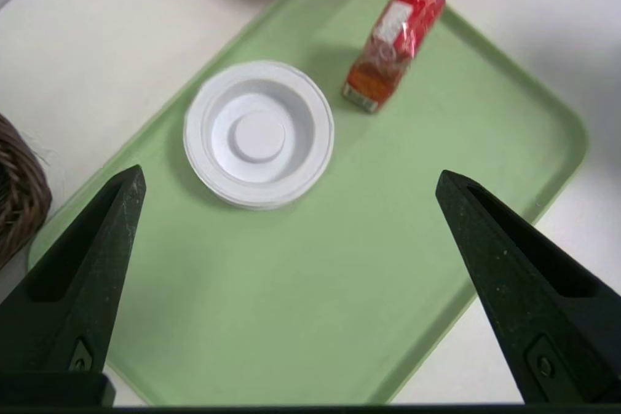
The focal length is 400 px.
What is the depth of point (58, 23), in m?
0.334
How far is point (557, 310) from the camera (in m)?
0.072
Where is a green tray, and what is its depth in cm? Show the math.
Pixel: (294, 302)
Opposite edges: (186, 87), (441, 336)
Span in pixels = sqrt((441 - 186)^2 + (336 - 87)^2) = 356 px
Physical span ≈ 27.5 cm
Depth = focal length * physical span / span in pixels = 400 * 27.5 / 356 = 30.9 cm
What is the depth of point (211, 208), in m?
0.308
